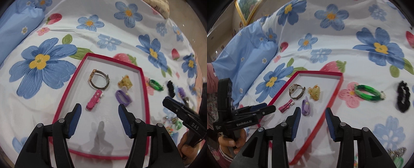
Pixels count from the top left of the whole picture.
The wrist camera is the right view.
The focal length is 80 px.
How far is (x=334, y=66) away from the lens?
288 mm

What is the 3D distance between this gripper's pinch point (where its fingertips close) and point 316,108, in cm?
8.7

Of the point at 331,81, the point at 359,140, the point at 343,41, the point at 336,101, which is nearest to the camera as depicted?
the point at 359,140

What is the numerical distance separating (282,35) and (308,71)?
1.463ft

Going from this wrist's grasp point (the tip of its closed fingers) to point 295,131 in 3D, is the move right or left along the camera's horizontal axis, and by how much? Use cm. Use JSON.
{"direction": "left", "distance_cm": 2.0}

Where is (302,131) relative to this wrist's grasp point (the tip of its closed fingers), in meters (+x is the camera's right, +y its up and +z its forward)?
(-0.024, -0.071, 0.052)

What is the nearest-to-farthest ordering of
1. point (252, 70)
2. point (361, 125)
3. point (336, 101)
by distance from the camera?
point (361, 125), point (336, 101), point (252, 70)

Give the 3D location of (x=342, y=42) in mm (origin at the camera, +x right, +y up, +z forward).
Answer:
(154, 233, 331)

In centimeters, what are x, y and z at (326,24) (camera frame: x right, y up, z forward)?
(7.8, 34.4, 31.9)

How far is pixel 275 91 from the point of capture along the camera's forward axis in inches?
13.24

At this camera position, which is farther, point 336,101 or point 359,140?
point 336,101

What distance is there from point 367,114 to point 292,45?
1.940 feet

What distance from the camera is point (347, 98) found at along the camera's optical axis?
0.637ft

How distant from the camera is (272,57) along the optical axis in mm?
599

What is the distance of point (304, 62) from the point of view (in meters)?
0.397

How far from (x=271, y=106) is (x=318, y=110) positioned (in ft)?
0.396

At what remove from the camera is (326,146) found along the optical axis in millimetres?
136

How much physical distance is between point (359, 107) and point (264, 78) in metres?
0.558

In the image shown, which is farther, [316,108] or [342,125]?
[316,108]

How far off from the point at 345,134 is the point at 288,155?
17.3 cm

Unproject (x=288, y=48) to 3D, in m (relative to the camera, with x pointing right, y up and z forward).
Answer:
(-0.177, 0.301, 0.526)

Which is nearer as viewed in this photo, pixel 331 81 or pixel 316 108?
pixel 316 108

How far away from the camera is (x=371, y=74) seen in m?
0.197

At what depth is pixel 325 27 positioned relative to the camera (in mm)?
336

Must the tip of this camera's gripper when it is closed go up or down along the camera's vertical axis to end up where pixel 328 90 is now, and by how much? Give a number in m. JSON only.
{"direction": "up", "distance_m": 0.031}

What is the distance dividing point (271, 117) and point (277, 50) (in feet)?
1.992

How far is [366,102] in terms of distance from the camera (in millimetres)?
164
